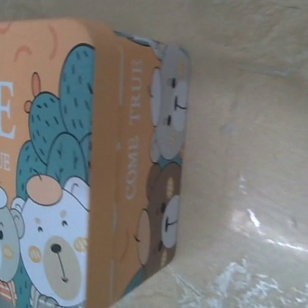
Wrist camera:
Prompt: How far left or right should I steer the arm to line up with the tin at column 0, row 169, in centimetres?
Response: left 7.0 centimeters

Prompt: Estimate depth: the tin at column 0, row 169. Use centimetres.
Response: 16.0 centimeters

